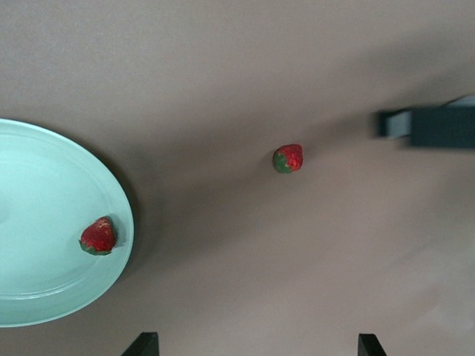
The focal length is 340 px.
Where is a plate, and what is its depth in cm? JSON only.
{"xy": [56, 187], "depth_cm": 31.8}
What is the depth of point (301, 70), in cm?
37.8
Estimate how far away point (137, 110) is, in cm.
32.7
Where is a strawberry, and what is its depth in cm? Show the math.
Position in the image: (97, 241)
Opposite edges: (88, 226), (112, 249)
Apparent span = √((112 − 88)² + (249 − 226)²) = 33 px
Real span ≈ 3.2 cm
Distance from the camera = focal length × real span ÷ apparent span = 340 × 3.2 ÷ 33 = 33.0 cm
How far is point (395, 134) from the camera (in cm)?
34.9
